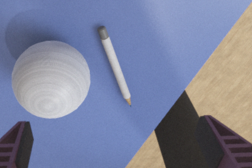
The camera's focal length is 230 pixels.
<question>How far to the side of the end effector does the ball lie, in inches?</question>
<answer>left 1.6</answer>
<question>Compute the depth of the pen in camera coordinates. I need it in inches. Digits only.</question>
<answer>9.0</answer>
<question>What's the approach distance from the fingertips to the ball, in inches? Digits only.</question>
<answer>2.4</answer>
